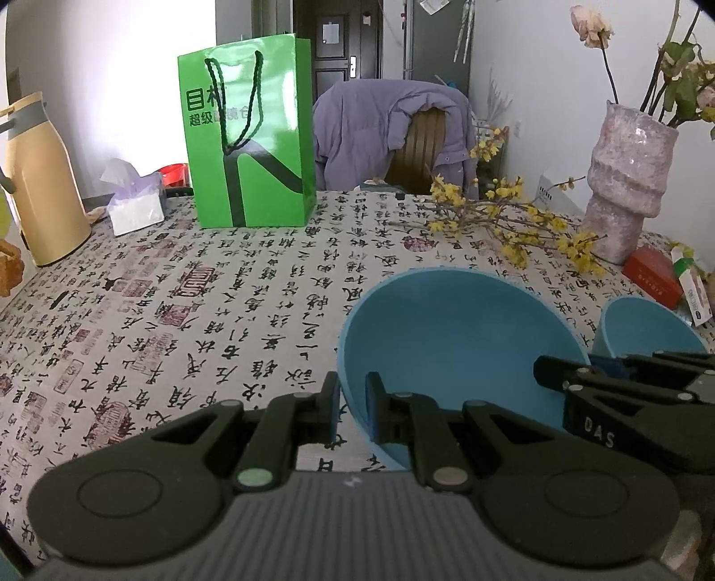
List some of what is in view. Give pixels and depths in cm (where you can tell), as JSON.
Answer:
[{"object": "smaller blue bowl", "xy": [647, 326]}, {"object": "green paper bag", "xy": [250, 148], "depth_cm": 42.4}, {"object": "calligraphy-print tablecloth", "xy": [201, 313], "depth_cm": 34.5}, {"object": "large blue bowl", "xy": [455, 339], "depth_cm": 24.4}, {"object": "tissue box", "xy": [133, 206], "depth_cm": 49.0}, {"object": "tan thermos", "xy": [40, 188]}]

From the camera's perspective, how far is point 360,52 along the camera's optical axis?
3.811 m

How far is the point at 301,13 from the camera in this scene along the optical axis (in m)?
3.435

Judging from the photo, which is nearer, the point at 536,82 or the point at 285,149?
the point at 285,149

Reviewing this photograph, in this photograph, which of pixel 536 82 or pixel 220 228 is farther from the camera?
pixel 536 82

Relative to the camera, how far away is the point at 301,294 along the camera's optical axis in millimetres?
371

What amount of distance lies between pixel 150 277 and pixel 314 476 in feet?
1.446

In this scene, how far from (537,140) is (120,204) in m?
1.728

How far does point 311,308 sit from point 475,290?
0.181 m

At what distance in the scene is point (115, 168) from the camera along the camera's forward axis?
46.8 centimetres

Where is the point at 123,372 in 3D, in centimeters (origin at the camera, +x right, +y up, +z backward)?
(-23.4, -7.6, -27.4)

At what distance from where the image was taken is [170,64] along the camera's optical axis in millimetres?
2022

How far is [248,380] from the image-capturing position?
0.911 ft

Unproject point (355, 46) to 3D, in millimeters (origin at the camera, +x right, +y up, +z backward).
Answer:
(22, 3562, -3759)

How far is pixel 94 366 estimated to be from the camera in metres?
0.275

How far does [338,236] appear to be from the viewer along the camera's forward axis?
1.544 ft

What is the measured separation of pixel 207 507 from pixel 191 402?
245 millimetres
